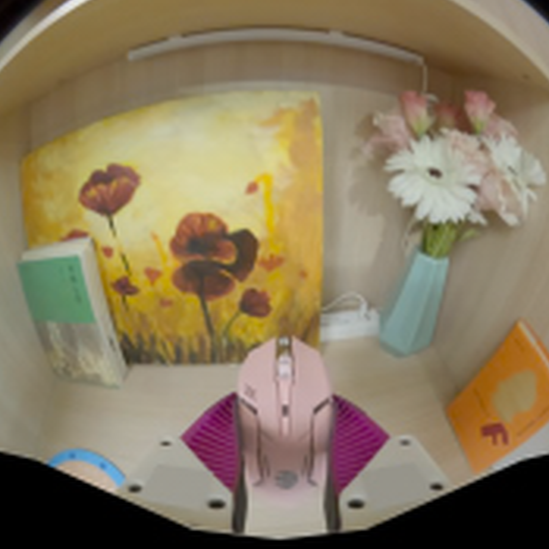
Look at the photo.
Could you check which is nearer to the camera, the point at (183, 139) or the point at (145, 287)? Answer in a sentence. The point at (183, 139) is in front.
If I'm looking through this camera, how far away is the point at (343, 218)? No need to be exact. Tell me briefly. Estimated at 43 cm.
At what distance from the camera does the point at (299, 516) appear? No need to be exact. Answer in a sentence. The point at (299, 516) sits about 23 cm away.
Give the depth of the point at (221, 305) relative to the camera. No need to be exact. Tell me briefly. 39 cm from the camera.
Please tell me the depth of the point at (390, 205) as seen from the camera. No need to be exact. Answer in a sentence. Its depth is about 43 cm.
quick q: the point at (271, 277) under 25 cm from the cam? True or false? false
